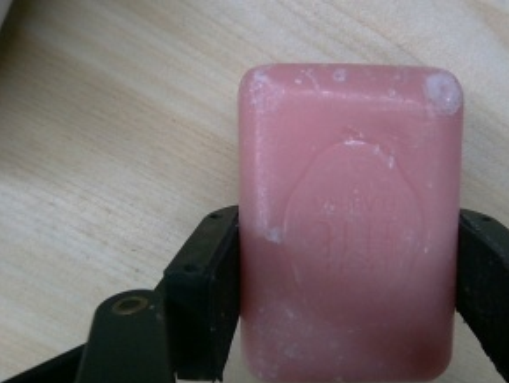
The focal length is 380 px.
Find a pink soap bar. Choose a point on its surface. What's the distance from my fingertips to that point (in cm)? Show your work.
Where the fingertips would meet: pixel (341, 232), depth: about 11.2 cm
Pink soap bar: pixel (351, 127), depth: about 7.5 cm
Ahead = object depth - fingertip depth = 7.5 - 11.2 = -3.7 cm
Right of the fingertips: about -0.1 cm
Down from the fingertips: about -2.3 cm
Distance = sqrt(ahead^2 + right^2 + down^2) = sqrt((-3.7)^2 + (-0.1)^2 + (-2.3)^2) = 4.4 cm
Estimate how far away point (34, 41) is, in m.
0.109
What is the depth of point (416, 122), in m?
0.075
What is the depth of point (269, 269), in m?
0.079
